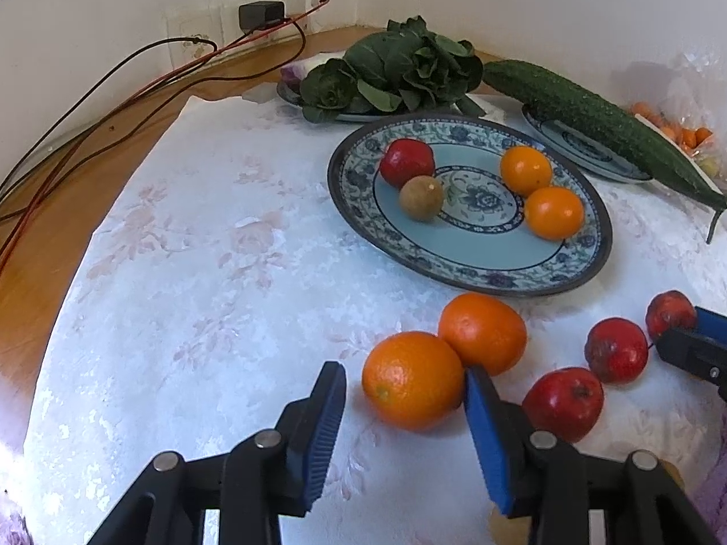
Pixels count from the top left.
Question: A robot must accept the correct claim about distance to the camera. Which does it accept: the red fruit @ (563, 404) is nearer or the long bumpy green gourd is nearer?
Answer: the red fruit is nearer

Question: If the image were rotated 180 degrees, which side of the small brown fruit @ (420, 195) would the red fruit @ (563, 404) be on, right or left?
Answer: left

